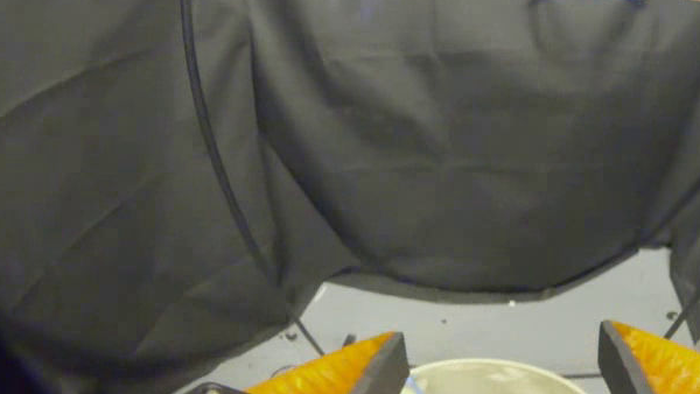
Under 11 in from the camera, the cream laundry hamper @ x=491, y=381? (Y/N)

N

Under 21 in from the camera, the surface at x=525, y=260? (Y/N)

N

Under 20 in from the camera, the surface at x=561, y=223? (Y/N)

N

Under 30 in from the camera, the surface at x=408, y=316? (Y/N)

N

Under 30 in from the camera, the surface at x=457, y=174? (Y/N)

N

Under 24 in from the camera, the surface at x=532, y=110? (Y/N)

N

how far away is the surface at x=692, y=136 from the camera in this shot

28.8 in from the camera.

